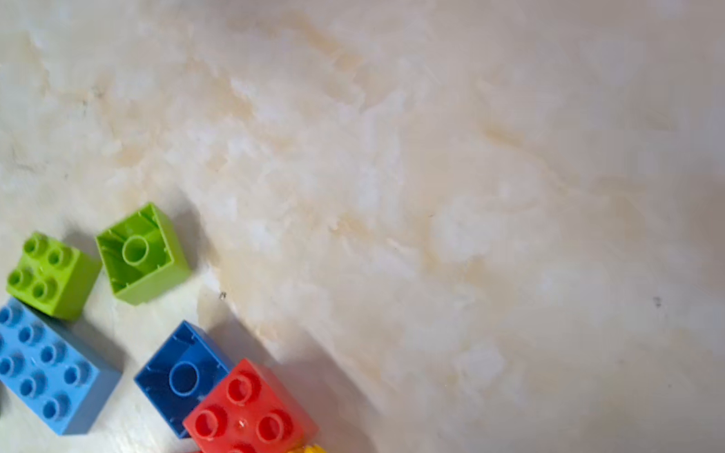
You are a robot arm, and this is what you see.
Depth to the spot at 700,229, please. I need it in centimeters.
20.5 cm
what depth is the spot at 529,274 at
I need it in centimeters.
20.1 cm
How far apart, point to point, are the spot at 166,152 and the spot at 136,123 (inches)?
1.1 in
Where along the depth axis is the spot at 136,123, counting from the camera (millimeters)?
240 mm
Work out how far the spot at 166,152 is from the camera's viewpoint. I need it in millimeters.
232 mm
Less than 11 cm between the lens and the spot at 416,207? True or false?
false
